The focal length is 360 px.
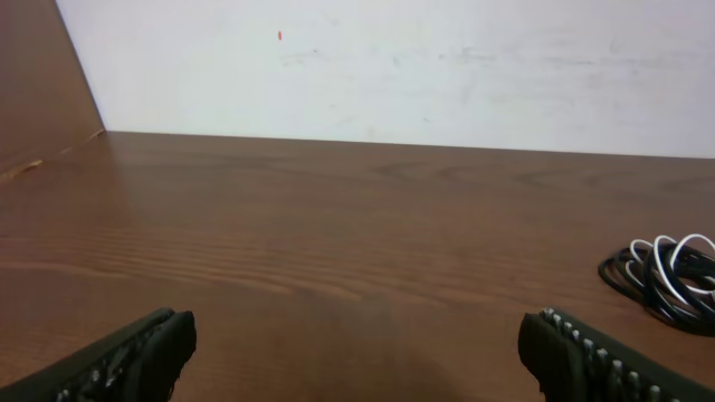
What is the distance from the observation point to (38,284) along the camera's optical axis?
332 mm

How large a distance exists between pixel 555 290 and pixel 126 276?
0.40m

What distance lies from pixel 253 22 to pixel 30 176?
38.8cm

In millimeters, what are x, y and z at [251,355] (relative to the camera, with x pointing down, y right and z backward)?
(116, -82, -272)

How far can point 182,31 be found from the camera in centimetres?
56.1

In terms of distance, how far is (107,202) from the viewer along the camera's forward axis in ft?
1.49

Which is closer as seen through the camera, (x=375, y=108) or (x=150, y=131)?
(x=375, y=108)

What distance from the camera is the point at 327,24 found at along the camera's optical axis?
1.749 ft

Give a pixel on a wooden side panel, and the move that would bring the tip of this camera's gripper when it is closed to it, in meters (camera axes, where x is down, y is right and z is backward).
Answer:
[40,91], offset (-0.203, -0.487, -0.453)

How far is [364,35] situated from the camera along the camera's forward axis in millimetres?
534

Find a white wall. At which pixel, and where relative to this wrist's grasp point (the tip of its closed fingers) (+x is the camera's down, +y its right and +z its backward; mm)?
(390, 67), offset (-239, 47, -458)

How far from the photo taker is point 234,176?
0.51 m

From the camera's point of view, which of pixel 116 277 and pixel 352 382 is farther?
pixel 116 277

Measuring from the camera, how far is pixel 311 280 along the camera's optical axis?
338mm

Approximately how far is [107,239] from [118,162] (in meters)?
0.21

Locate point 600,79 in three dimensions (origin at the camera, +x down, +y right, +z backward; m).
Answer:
(-0.179, 0.352, -0.527)

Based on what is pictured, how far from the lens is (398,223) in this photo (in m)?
0.41

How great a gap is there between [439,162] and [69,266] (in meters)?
0.47

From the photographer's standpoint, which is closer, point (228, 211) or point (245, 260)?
point (245, 260)
